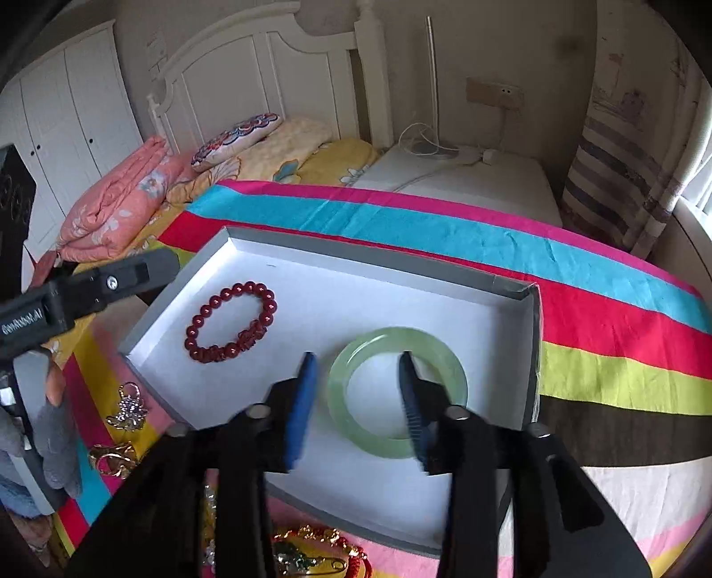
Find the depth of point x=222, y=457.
~56 mm
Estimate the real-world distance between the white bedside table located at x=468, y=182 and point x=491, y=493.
~688 mm
